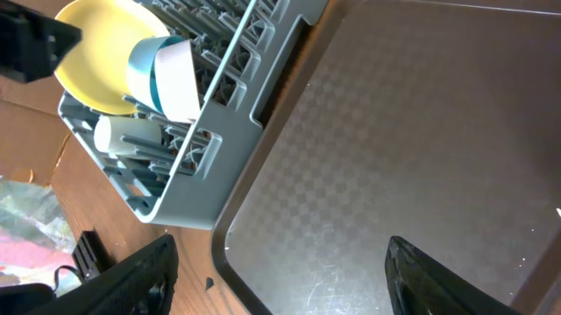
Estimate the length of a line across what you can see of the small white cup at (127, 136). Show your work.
True size ≈ 6.0 cm
Opposite edges: (126, 155), (129, 118)
Size in pixels = √((129 - 126)² + (155 - 118)²) = 37 px
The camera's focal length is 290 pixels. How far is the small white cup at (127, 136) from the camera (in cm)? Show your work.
Distance = focal length · true size / size in pixels = 290 · 6.0 / 37 = 47.0 cm
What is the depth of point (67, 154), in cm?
79.9
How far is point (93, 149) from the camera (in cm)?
47.4
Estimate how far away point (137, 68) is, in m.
0.382
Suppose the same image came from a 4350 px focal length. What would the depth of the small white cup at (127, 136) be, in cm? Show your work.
Distance = focal length · true size / size in pixels = 4350 · 6.0 / 37 = 705.4 cm
